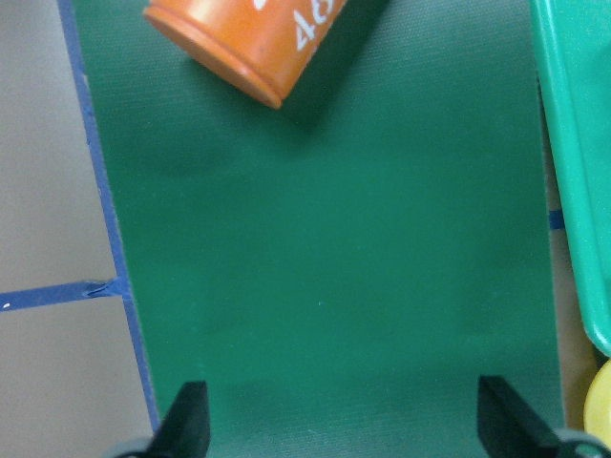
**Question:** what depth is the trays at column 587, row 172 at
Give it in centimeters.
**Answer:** The trays at column 587, row 172 sits about 21.0 centimeters away.

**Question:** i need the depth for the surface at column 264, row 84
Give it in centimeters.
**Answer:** 11.9 centimeters.

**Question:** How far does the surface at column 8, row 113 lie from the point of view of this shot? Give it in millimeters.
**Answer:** 219 millimeters.

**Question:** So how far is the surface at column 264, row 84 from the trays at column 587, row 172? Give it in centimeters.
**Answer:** Around 17.1 centimeters.

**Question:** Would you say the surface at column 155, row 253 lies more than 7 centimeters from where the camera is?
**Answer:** yes

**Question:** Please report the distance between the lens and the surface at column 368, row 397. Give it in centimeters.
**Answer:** Looks like 16.0 centimeters.

